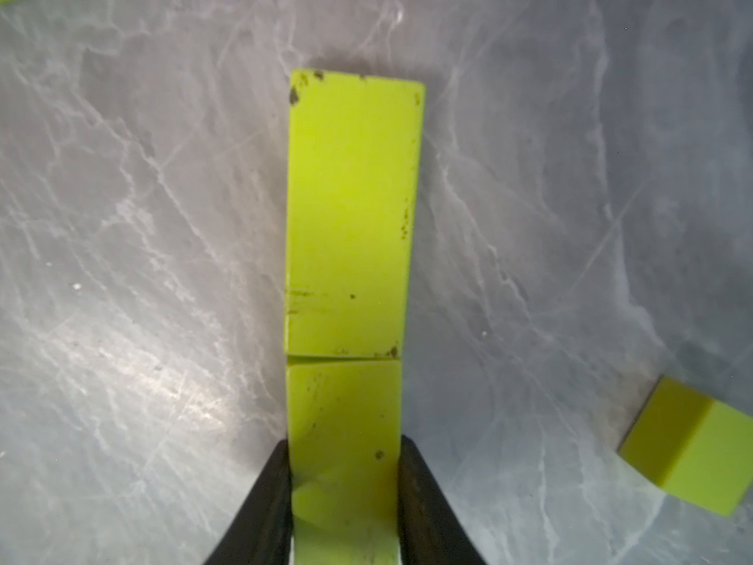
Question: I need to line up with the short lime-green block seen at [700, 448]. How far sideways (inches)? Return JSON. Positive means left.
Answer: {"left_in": -4.2}

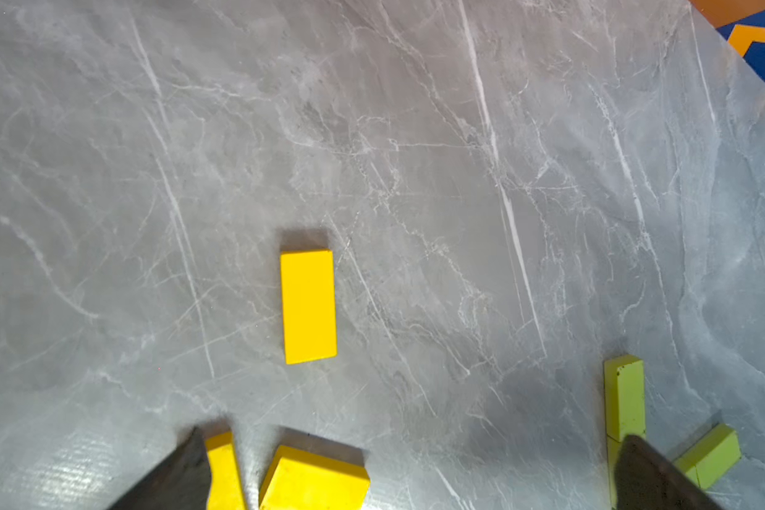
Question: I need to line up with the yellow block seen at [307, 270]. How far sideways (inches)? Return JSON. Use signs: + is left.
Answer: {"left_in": 2.5}

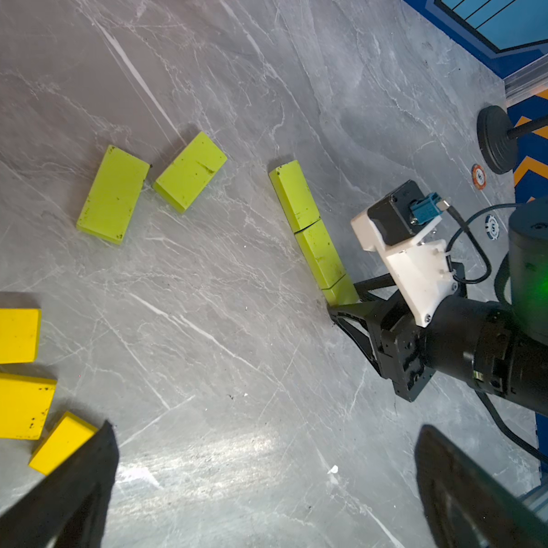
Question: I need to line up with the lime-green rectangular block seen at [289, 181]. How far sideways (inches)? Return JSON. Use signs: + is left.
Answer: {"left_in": -0.8}

